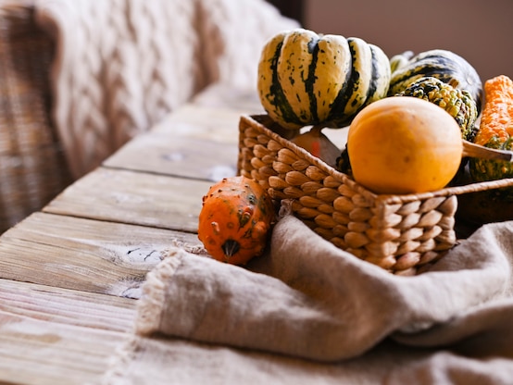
**Question:** how far is the green and white striped gourd at (319,78) from pixel (331,281) in real life
Report lengths in inches.
**Answer:** Roughly 8 in.

**Question:** distance from camera to pixel (122,225) (inches)?
**Answer:** Somewhere near 35 in.

**Question:** Need depth of the green and white striped gourd at (319,78) from the camera. Report lengths in inches.
**Answer:** It's about 32 in away.

